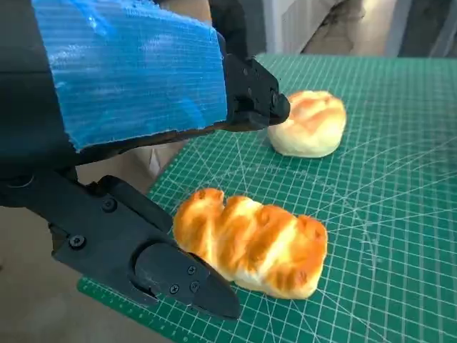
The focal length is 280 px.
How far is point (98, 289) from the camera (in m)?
0.230
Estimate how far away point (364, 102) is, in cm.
32.8
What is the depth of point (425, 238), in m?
0.209
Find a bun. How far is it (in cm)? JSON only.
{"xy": [265, 249], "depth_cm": 18.6}
